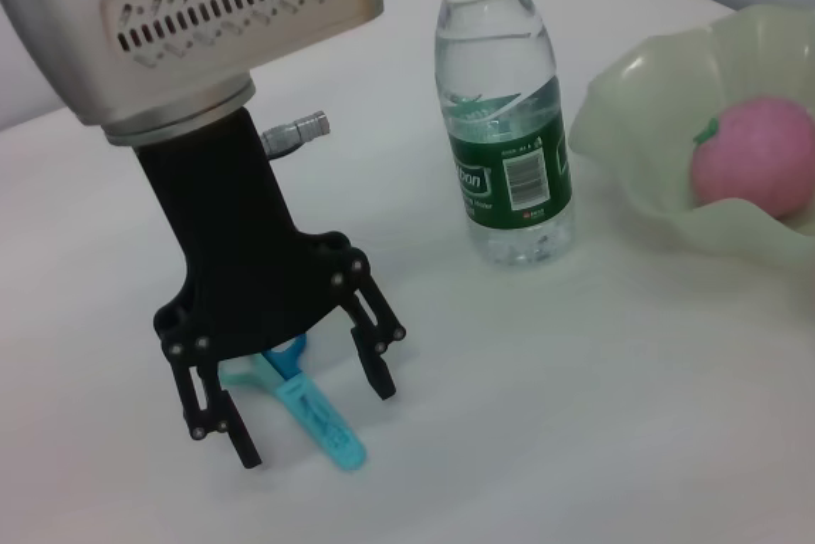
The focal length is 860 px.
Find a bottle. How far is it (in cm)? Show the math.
Location: (504, 124)
Endpoints: (442, 112), (560, 97)
Size in pixels = sqrt((560 - 442)^2 + (112 - 97)^2) = 119 px
Actual size: about 5.8 cm
Distance from the camera = focal length * actual size / size in pixels = 860 * 5.8 / 119 = 41.9 cm
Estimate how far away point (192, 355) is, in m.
0.34
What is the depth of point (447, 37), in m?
0.41
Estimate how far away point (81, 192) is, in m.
0.65
